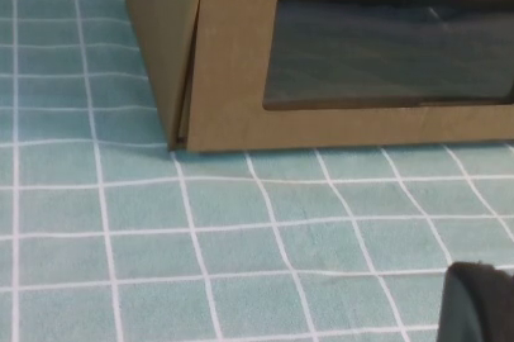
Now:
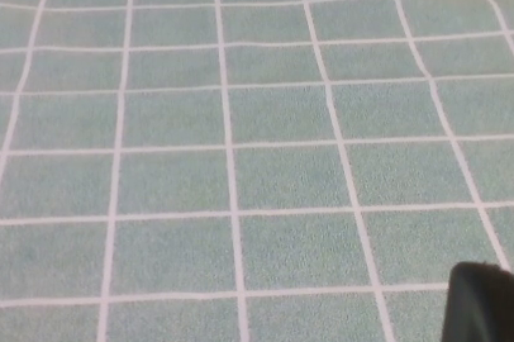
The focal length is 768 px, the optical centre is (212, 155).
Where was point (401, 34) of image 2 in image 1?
[185, 224]
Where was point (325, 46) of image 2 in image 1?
[116, 236]
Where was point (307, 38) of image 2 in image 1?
[99, 228]
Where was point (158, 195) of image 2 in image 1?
out of view
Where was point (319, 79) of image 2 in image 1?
[107, 277]
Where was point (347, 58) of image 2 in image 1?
[134, 252]
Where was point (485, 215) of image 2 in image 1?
out of view
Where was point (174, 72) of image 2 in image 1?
out of view
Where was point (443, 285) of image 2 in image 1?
out of view
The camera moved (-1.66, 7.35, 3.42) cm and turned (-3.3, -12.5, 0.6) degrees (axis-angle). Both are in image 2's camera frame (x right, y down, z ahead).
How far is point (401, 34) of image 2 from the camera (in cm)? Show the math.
In image 1: (185, 224)
Lens distortion: small
With the camera's turn undone = (185, 224) rotated by (3.3, 12.5, -0.6) degrees = (354, 180)
Disparity in y = 180 - 34 = 146 px
Pixels from centre = 180 - 155 = 25 px
Depth = (focal length · move down - pixels from centre · move ahead) / disparity = (768 · 7.35 - 25 · 3.42) / 146 = (5644.8 - 85.5) / 146 = 5559.3 / 146 = 38.1 cm
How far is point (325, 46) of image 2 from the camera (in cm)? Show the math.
In image 1: (116, 236)
Lens distortion: small
With the camera's turn undone = (116, 236) rotated by (3.3, 12.5, -0.6) degrees = (285, 191)
Disparity in y = 191 - 46 = 145 px
Pixels from centre = 191 - 155 = 36 px
Depth = (focal length · move down - pixels from centre · move ahead) / disparity = (768 · 7.35 - 36 · 3.42) / 145 = (5644.8 - 123.12) / 145 = 5521.68 / 145 = 38.1 cm
